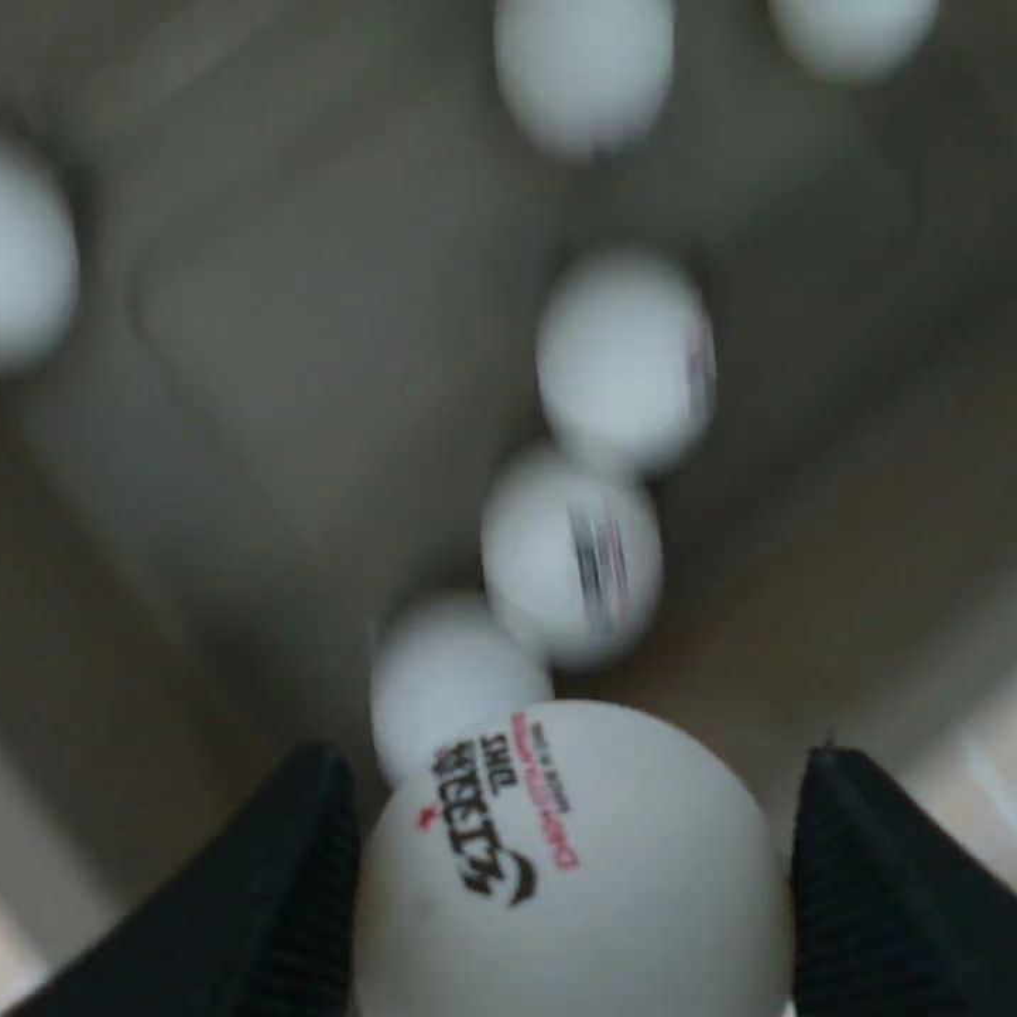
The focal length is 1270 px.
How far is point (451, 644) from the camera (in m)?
0.271
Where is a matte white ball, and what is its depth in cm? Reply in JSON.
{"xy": [629, 329], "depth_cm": 27.6}
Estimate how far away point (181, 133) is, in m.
0.297
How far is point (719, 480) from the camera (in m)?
0.310
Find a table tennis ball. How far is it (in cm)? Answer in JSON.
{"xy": [572, 866], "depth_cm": 9.6}
